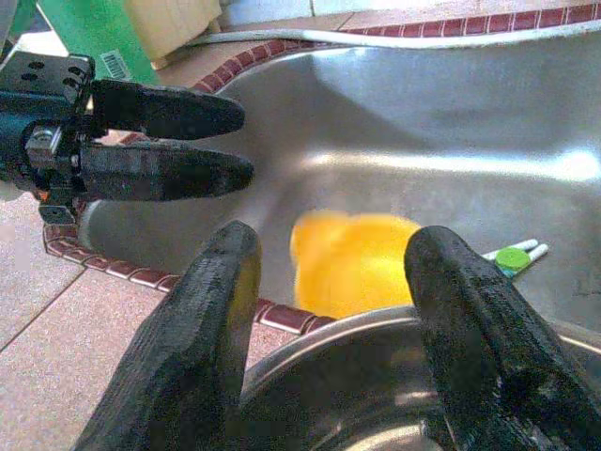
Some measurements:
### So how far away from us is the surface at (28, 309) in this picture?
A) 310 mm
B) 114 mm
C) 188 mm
C

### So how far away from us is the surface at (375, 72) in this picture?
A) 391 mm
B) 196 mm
A

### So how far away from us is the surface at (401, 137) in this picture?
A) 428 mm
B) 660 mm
A

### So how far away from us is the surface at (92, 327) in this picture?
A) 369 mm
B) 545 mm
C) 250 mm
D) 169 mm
D

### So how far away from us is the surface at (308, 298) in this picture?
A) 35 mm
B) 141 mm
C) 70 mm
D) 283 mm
D

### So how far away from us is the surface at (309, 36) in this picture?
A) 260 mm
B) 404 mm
B

